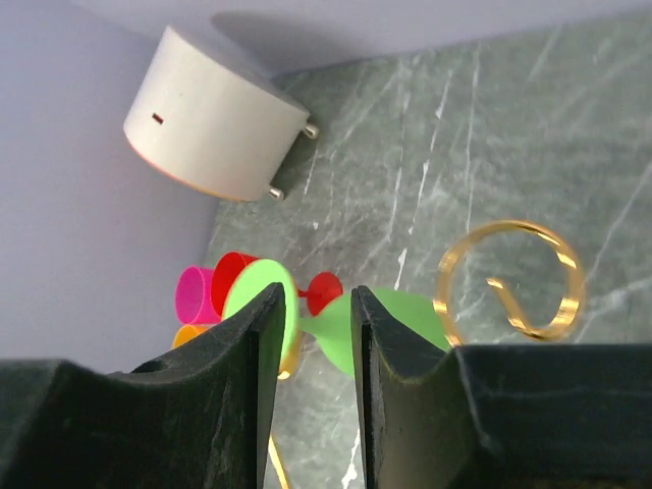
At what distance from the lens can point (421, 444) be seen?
0.145 ft

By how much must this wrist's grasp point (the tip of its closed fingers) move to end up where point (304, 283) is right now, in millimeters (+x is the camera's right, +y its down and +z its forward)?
(-44, 50, 492)

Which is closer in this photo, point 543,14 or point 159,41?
point 543,14

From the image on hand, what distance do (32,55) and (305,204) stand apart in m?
0.501

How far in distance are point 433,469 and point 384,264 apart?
0.502 metres

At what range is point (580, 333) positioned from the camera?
1.212 feet

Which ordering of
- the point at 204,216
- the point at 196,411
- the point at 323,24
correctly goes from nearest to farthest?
the point at 196,411, the point at 323,24, the point at 204,216

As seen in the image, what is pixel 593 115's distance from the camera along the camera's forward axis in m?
0.392

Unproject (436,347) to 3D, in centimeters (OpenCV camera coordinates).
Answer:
(2.2, 2.2, 8.4)

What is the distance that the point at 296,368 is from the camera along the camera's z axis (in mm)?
621

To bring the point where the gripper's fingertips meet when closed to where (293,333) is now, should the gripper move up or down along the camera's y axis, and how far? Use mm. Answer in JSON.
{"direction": "down", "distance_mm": 35}

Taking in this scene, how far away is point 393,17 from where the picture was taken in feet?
1.646

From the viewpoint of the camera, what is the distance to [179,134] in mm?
539

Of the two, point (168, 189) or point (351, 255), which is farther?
point (168, 189)

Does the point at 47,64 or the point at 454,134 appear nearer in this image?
the point at 454,134

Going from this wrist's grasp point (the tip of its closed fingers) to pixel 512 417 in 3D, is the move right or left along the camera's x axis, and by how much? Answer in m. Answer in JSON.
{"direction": "right", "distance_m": 0.017}

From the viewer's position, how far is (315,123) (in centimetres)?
68.9

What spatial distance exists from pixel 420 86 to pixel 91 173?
59.7 centimetres

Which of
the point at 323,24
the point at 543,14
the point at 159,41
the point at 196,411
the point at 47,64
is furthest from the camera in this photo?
the point at 159,41

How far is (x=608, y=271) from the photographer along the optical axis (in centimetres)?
36.2

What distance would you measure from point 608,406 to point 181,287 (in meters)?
0.608

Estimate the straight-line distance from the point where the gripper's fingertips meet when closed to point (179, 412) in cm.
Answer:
10.1

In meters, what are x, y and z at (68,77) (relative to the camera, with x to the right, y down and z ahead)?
(-0.454, -0.281, 0.679)

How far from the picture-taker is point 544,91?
42.9cm

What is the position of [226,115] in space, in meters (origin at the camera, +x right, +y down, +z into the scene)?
(-0.144, -0.170, 0.539)

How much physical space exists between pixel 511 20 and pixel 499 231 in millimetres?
239

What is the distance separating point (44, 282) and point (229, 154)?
1.448 feet
